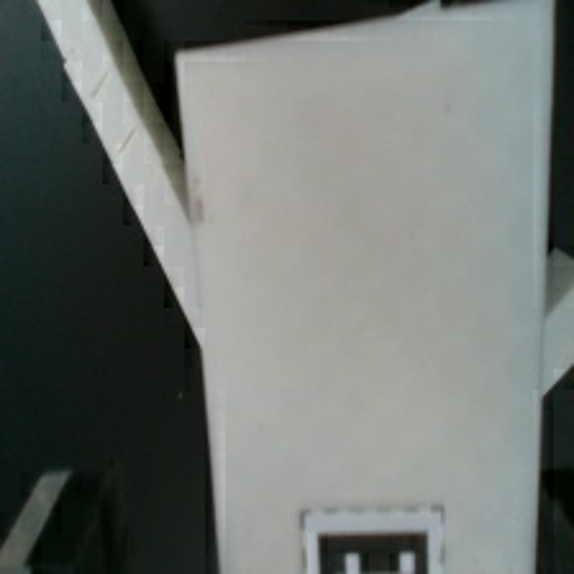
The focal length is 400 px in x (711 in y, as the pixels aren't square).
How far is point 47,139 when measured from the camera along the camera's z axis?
9.31 inches

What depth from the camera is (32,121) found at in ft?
0.772

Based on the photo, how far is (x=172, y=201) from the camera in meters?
0.211

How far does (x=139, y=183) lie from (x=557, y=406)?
248mm

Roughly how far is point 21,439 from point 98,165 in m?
0.119

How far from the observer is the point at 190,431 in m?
0.257

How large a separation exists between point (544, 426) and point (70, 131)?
0.296 meters

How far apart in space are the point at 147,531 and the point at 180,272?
0.115 m

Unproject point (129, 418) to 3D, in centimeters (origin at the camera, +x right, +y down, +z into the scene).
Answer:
(-10.3, 4.9, 25.8)

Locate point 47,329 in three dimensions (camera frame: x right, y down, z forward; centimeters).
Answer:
(-15.2, 1.6, 25.3)

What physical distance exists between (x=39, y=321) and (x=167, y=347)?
0.081 metres

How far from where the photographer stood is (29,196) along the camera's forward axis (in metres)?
0.242

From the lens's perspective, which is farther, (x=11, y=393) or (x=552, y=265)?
(x=11, y=393)

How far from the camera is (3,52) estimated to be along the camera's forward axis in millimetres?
231

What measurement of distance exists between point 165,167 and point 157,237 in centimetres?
2.1

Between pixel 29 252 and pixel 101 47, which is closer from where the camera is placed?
pixel 101 47

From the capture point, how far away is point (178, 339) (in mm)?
249

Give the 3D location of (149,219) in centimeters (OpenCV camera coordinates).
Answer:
(-7.4, -1.9, 21.2)

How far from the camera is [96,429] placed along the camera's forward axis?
0.855ft

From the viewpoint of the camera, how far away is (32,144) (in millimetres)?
237

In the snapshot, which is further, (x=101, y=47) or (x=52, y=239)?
(x=52, y=239)
